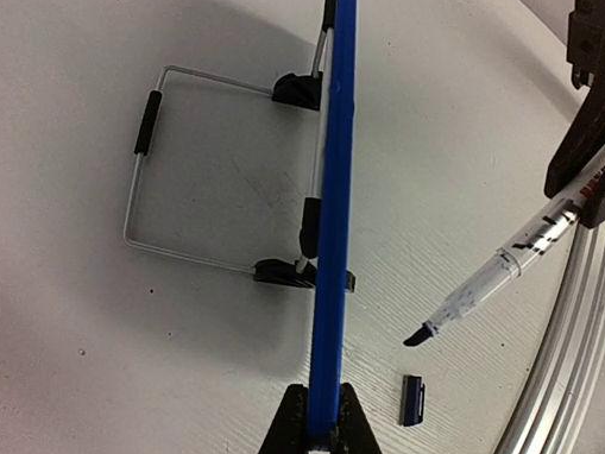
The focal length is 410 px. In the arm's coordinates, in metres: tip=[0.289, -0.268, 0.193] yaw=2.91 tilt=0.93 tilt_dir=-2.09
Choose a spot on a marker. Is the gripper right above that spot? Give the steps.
Marker: at (541, 233)
Going straight down, the gripper lands at: (229, 373)
Offset right in the picture ≈ 0.053 m
Offset up in the picture ≈ 0.039 m
Picture right, in the arm's axes = (cos(yaw), sin(yaw)) = (cos(2.91), sin(2.91)) = (-0.973, 0.230)
Picture up, in the arm's axes = (-sin(yaw), cos(yaw)) = (-0.230, -0.973)
Move = offset right * picture right + offset up * picture up = 0.053 * (-0.973, 0.230) + 0.039 * (-0.230, -0.973) = (-0.061, -0.026) m
Goal = tip + move = (0.289, -0.268) + (-0.061, -0.026) = (0.228, -0.294) m
Length of the move = sqrt((-0.061)^2 + (-0.026)^2) = 0.066 m
Lined up (within 0.02 m)? 0.066 >= 0.02, so no
